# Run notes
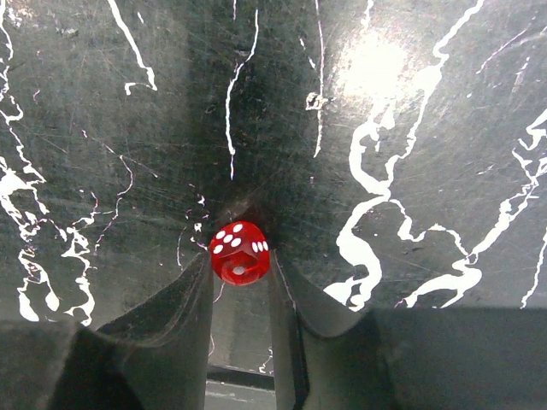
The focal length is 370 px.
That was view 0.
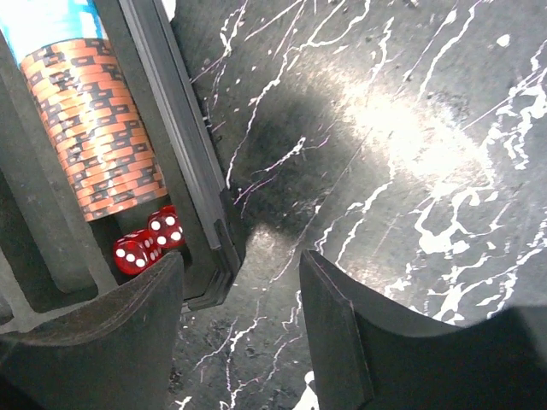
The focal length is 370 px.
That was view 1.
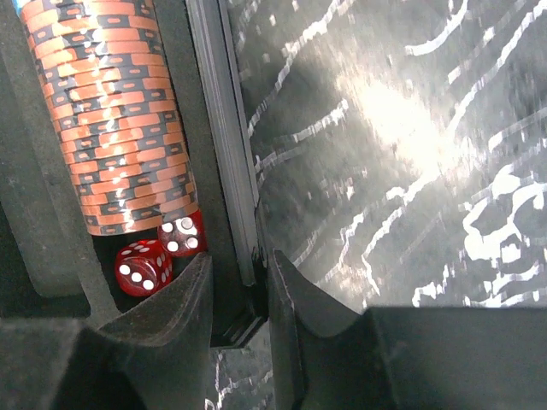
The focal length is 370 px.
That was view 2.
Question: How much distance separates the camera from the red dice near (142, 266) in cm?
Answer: 13.5 centimeters

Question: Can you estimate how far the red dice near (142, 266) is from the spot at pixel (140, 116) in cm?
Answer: 5.8 centimeters

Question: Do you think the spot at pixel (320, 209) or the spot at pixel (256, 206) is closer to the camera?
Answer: the spot at pixel (256, 206)

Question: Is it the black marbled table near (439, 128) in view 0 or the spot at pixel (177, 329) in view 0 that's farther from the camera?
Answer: the black marbled table near (439, 128) in view 0

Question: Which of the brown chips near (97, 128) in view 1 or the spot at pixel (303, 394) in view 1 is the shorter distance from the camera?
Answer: the brown chips near (97, 128) in view 1

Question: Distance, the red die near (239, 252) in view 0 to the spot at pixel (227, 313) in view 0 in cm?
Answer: 6.0 centimeters

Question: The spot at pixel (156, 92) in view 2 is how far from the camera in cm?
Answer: 10.8 centimeters

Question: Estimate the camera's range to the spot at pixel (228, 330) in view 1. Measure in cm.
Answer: 23.3 centimeters

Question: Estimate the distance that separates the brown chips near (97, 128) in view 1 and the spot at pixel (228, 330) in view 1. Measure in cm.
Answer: 14.9 centimeters

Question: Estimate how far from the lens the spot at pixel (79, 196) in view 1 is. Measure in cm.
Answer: 14.8 centimeters

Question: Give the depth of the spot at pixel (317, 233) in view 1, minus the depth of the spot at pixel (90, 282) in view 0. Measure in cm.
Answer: 4.5 centimeters

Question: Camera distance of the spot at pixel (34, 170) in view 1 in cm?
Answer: 18.4 centimeters

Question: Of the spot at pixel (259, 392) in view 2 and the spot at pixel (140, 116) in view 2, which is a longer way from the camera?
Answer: the spot at pixel (259, 392) in view 2

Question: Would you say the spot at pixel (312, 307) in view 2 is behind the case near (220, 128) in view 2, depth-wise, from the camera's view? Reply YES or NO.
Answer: NO

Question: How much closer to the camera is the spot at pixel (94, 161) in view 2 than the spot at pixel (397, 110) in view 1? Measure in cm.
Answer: 9.0 centimeters

